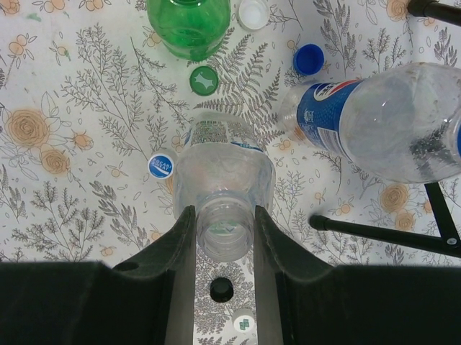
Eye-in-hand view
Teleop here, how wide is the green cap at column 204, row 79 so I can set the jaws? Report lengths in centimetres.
2.8

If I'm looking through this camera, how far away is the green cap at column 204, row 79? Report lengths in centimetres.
28.7

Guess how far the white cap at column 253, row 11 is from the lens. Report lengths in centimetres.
27.9

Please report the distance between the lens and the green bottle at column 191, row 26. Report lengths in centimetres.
17.6

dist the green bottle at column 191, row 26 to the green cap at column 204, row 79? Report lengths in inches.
4.4

